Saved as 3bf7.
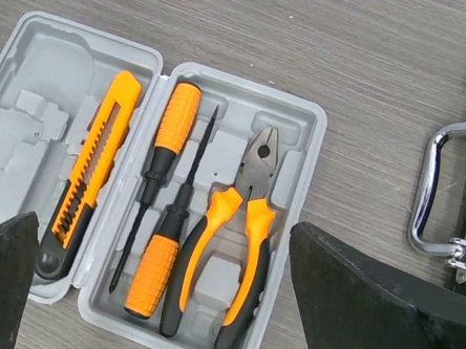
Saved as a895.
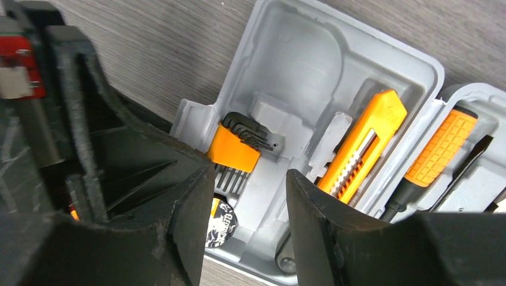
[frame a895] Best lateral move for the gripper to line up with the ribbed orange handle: right.
